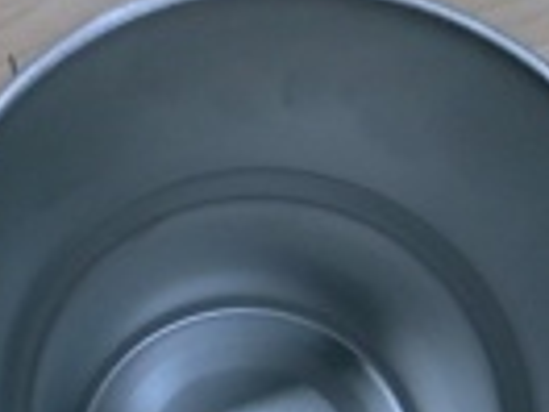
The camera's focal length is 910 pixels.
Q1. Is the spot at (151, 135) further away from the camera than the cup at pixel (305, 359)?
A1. no

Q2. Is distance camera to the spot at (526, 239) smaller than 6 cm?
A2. no

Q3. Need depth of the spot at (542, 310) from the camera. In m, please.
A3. roughly 0.111 m

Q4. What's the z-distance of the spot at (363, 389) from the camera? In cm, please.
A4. roughly 14.6 cm

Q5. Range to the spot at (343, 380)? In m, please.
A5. roughly 0.148 m

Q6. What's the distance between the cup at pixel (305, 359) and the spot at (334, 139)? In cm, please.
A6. roughly 4.2 cm

